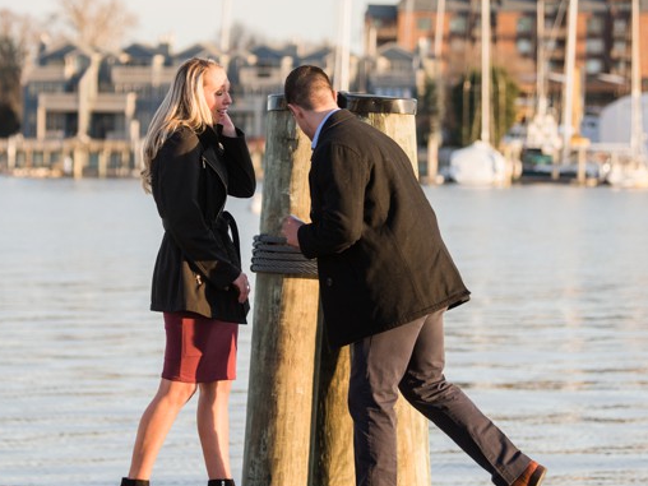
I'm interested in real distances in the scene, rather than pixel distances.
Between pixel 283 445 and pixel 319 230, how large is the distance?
3953 mm

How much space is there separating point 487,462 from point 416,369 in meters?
0.46

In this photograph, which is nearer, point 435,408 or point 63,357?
point 435,408

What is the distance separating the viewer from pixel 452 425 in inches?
483

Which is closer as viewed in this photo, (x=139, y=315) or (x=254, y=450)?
(x=254, y=450)

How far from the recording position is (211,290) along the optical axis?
1209cm

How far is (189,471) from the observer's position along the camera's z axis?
87.0 ft

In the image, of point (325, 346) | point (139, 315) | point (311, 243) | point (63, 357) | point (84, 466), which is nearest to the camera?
point (311, 243)

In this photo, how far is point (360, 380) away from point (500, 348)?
32670 millimetres

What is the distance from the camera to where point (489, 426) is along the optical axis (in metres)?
12.3

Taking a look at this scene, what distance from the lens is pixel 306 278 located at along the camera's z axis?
50.1 feet

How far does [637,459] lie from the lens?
28.2 m

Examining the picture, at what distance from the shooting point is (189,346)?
12.2m

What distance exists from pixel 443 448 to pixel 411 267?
17.4 meters

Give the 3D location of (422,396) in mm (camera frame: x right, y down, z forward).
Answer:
(390, 604, 12227)

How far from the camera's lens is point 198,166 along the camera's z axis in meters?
12.1

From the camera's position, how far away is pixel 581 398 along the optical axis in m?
35.3

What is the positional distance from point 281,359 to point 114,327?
108 ft

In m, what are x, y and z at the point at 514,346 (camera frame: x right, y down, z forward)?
(2.79, 1.51, 45.30)

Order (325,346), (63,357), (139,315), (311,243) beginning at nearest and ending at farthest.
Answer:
(311,243), (325,346), (63,357), (139,315)

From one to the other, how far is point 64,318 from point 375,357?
39.2 meters

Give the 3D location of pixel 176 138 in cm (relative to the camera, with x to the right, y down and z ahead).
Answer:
(-58, -41, 1208)

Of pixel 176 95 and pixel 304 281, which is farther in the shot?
pixel 304 281
